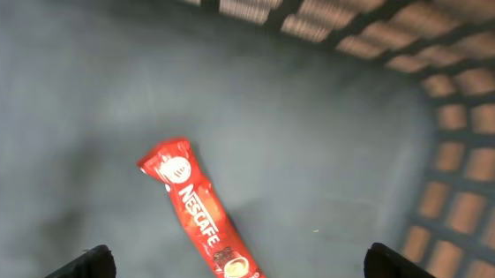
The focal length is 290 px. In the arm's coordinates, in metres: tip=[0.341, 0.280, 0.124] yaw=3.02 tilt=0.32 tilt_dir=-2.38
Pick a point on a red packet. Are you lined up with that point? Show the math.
Red packet: at (168, 163)
Where the gripper would land: (208, 178)
Offset right in the picture ≈ -0.026 m
Offset up in the picture ≈ 0.012 m
Picture right, in the arm's axes = (cos(yaw), sin(yaw)) = (cos(3.02), sin(3.02)) = (-0.993, 0.121)
Picture up, in the arm's axes = (-sin(yaw), cos(yaw)) = (-0.121, -0.993)
Move = offset right × picture right + offset up × picture up = -0.026 × (-0.993, 0.121) + 0.012 × (-0.121, -0.993) = (0.024, -0.015) m
New position = tip + move = (0.341, 0.280) + (0.024, -0.015) = (0.365, 0.265) m
Length of the move = √(0.024² + (-0.015)²) = 0.028 m
Lined up (within 0.02 m)? 0.028 ≥ 0.02, so no
